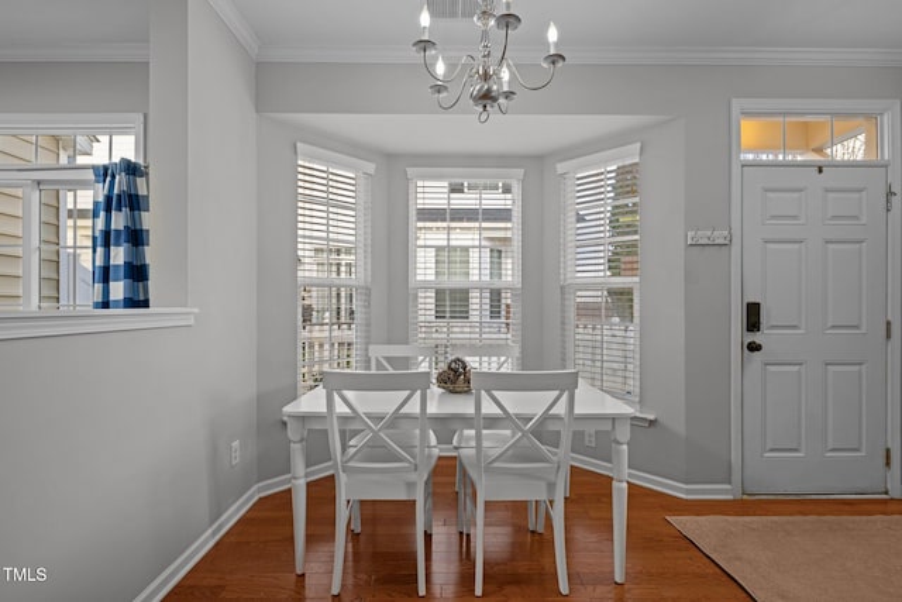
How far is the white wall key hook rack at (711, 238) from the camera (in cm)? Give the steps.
Edges: (686, 238), (731, 237)
True size ≈ 28.3 cm
Size in the image = √((731 - 686)² + (238 - 237)²) = 45 px
Focal length ≈ 470 px
Distance from the camera = focal length · true size / size in the image = 470 · 28.3 / 45 = 295.6 cm
